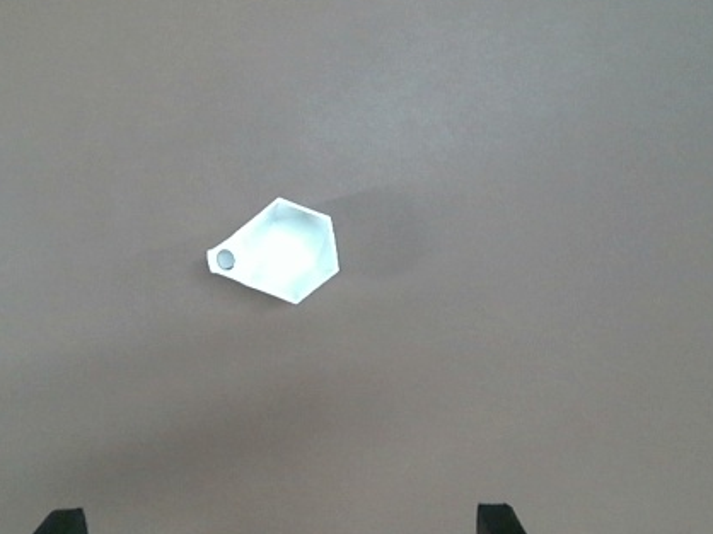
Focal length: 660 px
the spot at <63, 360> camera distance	64 centimeters
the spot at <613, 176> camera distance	63 centimeters
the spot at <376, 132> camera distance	62 centimeters
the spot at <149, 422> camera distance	65 centimeters
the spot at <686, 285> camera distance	64 centimeters
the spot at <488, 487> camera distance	66 centimeters
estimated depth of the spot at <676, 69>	62 centimeters
